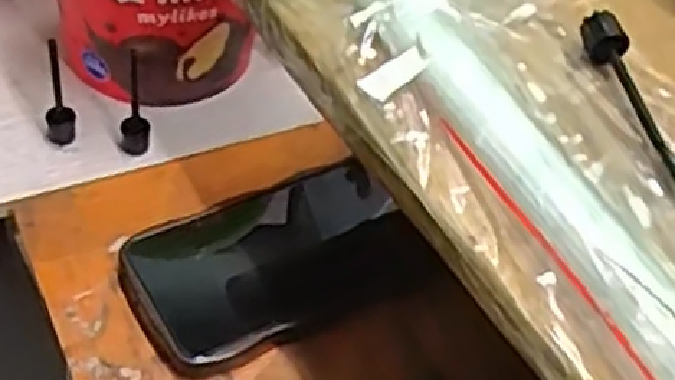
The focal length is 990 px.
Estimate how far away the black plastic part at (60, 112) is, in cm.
49.8
